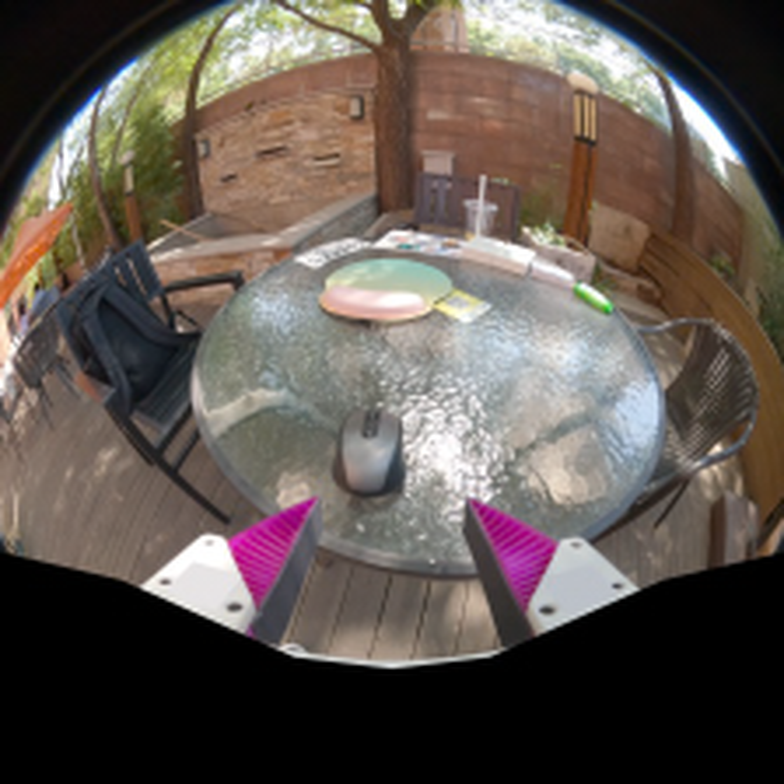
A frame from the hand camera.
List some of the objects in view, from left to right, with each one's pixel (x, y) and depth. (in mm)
- gray computer mouse: [369, 456]; 242 mm
- yellow paper packet: [460, 306]; 472 mm
- clear plastic cup: [477, 218]; 660 mm
- green marker: [589, 295]; 510 mm

